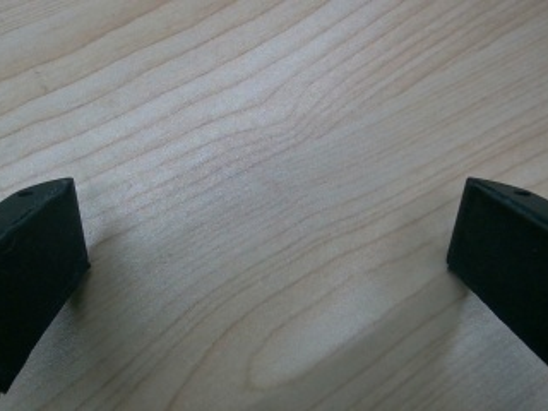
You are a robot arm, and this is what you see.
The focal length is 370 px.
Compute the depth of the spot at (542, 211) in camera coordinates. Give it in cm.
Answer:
About 7.3 cm from the camera.
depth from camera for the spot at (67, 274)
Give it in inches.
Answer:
That's 3.1 in.
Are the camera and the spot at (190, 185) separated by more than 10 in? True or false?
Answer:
false
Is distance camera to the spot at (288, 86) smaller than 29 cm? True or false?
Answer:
true
